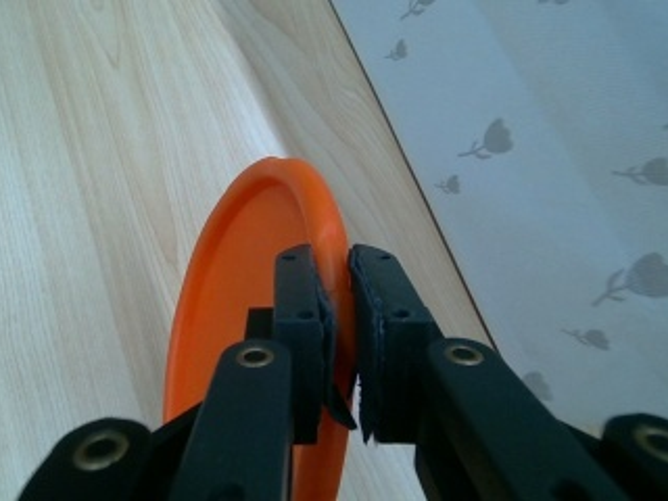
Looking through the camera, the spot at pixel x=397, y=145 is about 33.1 cm away.
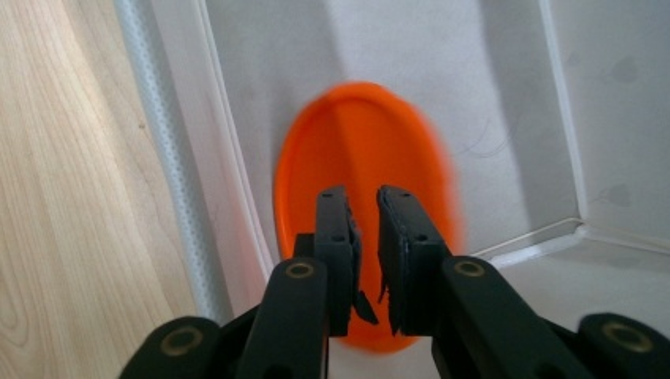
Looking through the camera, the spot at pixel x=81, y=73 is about 23.6 cm away.
